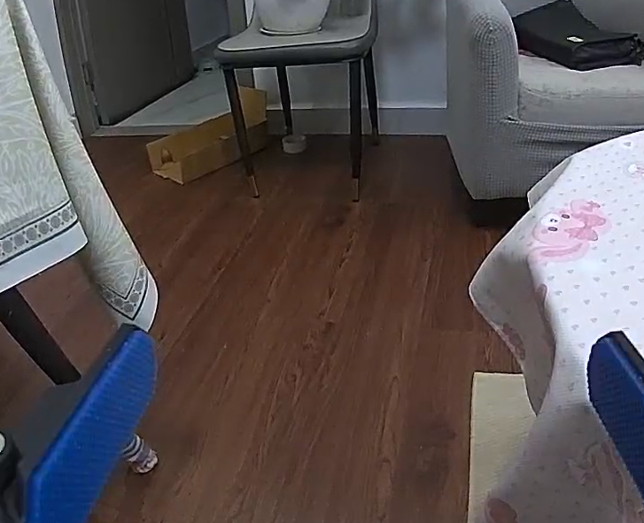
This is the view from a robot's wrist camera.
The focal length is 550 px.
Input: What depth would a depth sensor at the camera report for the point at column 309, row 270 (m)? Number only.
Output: 1.22
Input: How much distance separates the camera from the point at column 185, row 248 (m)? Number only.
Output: 1.34
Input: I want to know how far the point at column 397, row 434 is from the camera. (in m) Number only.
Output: 0.82
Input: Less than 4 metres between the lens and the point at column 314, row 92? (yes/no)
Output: Yes.
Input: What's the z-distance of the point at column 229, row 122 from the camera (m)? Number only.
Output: 1.82
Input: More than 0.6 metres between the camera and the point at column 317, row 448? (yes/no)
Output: Yes.
